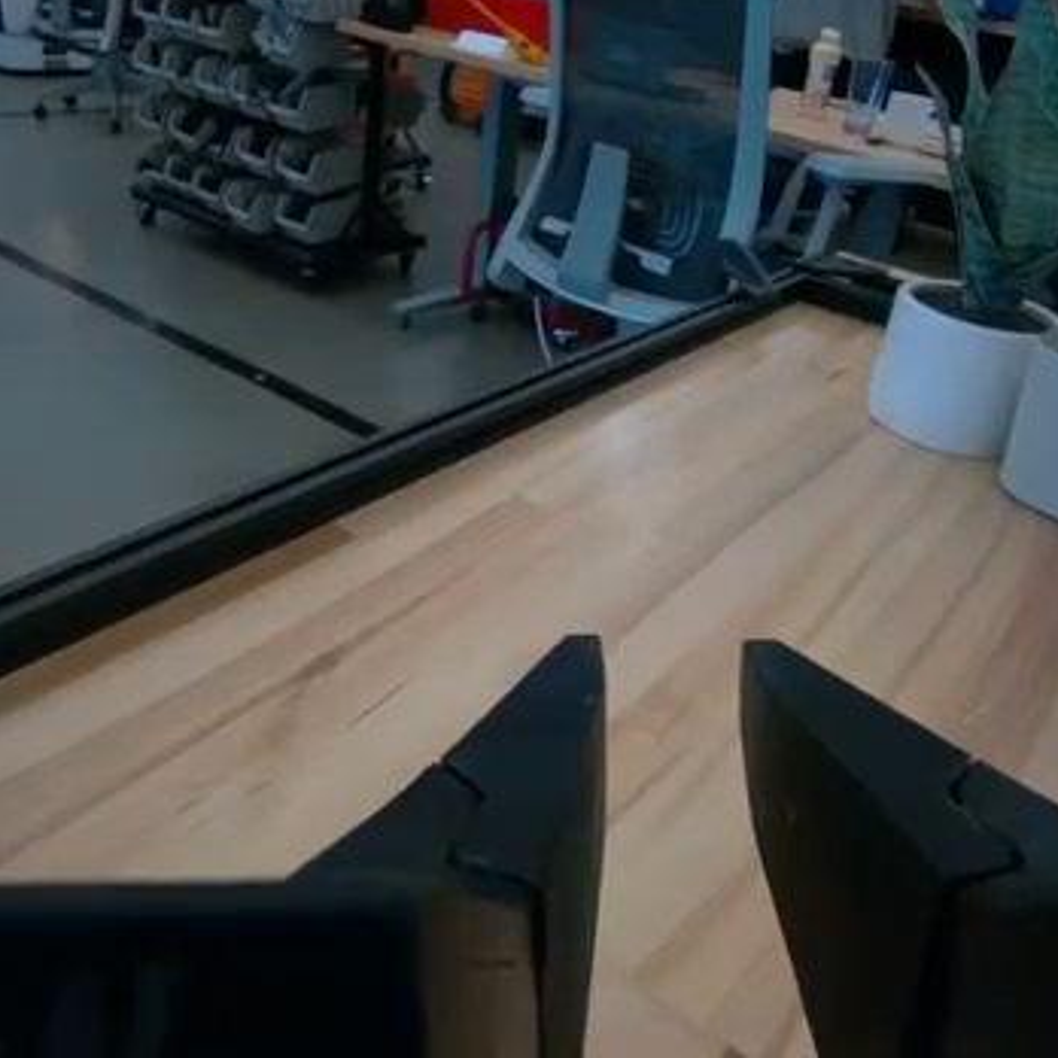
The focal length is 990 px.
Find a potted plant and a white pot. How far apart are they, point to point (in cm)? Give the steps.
Potted plant: at (1053, 159), depth ~ 49.9 cm
White pot: at (953, 363), depth ~ 54.7 cm
Gap in the image plane ~ 10.3 cm
Depth gap = 54.7 - 49.9 = 4.8 cm
Distance = sqrt(gap in the image plane**2 + depth gap**2) = sqrt(10.3**2 + 4.8**2) = 11.4 cm
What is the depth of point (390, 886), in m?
0.036
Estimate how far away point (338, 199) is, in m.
3.191
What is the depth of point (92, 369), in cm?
250.9
